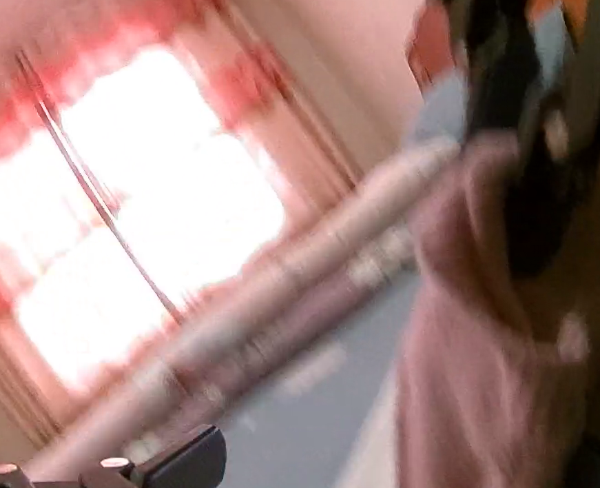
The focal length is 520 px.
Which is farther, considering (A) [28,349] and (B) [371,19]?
(A) [28,349]

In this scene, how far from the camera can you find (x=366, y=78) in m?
2.433

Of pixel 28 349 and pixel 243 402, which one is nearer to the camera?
pixel 243 402

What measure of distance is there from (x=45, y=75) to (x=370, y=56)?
69.75 inches

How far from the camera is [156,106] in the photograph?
2577 mm

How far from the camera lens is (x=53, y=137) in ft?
8.160

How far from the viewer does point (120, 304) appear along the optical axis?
2.447 meters

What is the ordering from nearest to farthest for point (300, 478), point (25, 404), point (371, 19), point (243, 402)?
point (300, 478) → point (243, 402) → point (371, 19) → point (25, 404)

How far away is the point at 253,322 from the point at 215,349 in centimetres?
9.9

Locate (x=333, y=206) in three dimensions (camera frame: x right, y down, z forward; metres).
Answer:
(0.167, -0.193, 2.636)

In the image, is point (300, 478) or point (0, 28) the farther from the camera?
point (0, 28)

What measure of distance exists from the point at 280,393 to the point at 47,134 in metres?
2.290

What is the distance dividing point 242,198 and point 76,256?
0.902m

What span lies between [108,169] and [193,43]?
811mm

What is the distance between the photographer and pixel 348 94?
2.696 metres

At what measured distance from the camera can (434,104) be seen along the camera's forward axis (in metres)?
1.310

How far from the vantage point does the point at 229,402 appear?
1032 millimetres

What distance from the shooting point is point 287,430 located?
634 mm

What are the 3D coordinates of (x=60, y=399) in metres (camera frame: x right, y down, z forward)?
(-1.255, 0.739, 2.349)

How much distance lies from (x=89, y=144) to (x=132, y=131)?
9.38 inches

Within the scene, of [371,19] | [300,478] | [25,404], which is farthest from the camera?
[25,404]

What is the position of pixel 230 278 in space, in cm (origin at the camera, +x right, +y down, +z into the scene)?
(-34.6, 16.3, 253.2)

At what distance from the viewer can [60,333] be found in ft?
7.850
